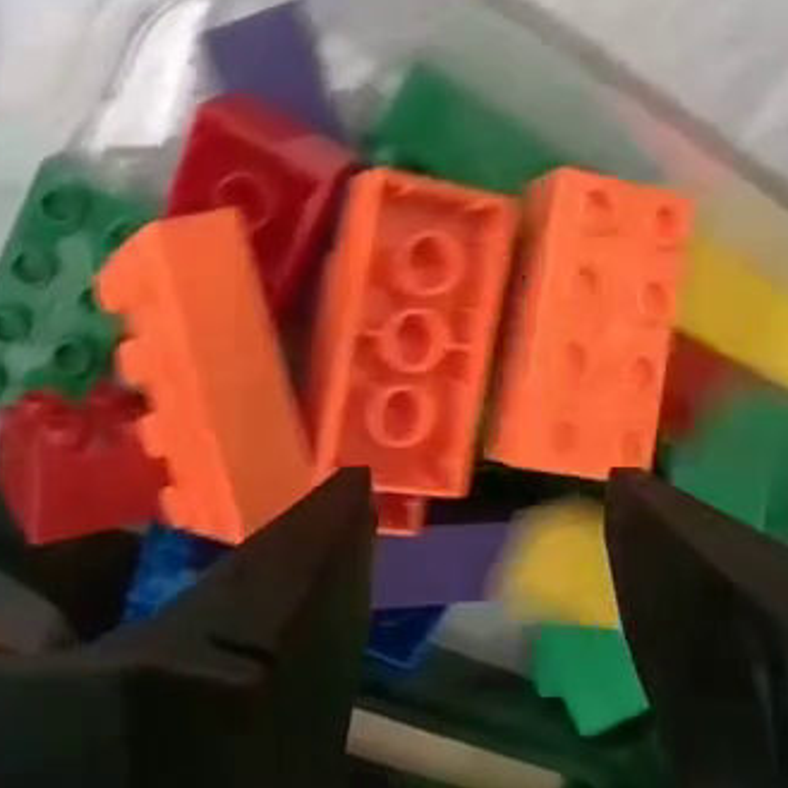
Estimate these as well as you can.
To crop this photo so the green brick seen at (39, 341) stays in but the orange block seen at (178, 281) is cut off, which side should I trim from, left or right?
right
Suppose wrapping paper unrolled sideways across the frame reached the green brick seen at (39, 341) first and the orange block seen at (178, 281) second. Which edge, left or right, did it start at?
left
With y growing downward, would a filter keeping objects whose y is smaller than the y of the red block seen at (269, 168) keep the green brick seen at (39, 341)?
no
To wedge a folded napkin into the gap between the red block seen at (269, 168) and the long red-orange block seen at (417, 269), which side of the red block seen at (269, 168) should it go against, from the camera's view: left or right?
right
